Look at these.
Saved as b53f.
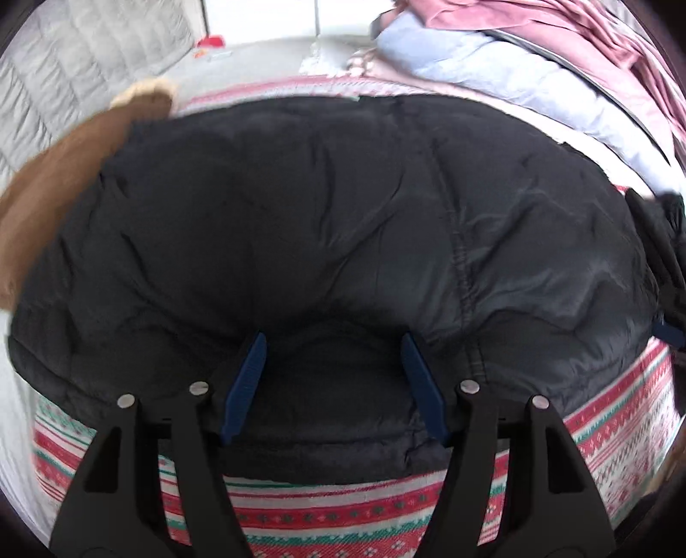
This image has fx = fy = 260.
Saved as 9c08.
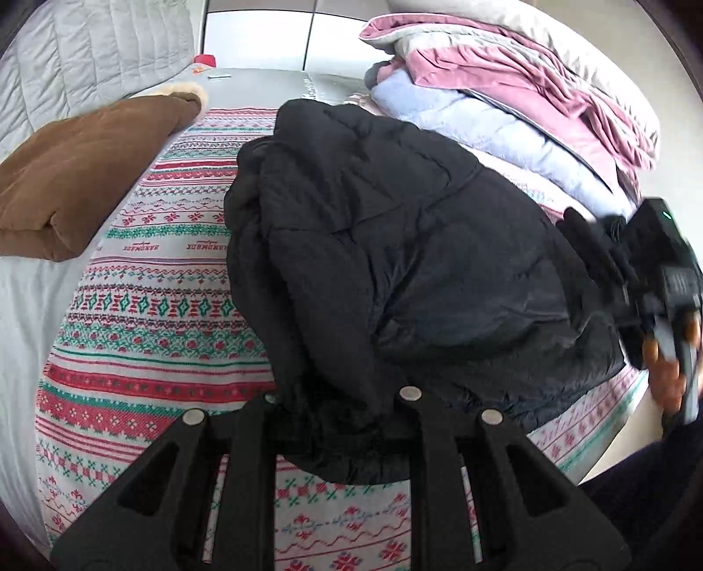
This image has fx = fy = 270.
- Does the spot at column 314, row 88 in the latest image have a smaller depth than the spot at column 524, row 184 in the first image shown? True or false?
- false
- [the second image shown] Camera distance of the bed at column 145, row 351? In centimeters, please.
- 15.0 cm
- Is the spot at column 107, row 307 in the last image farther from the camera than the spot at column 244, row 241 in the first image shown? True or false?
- true
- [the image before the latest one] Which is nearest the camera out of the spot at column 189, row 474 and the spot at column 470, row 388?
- the spot at column 189, row 474
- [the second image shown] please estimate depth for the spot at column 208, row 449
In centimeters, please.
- 6.0 cm
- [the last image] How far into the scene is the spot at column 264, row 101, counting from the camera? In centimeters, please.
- 55.4 cm
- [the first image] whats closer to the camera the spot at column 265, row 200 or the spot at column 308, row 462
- the spot at column 308, row 462
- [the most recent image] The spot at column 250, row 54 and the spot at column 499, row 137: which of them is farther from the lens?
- the spot at column 250, row 54
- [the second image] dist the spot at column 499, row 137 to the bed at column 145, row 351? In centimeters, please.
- 69.4 cm
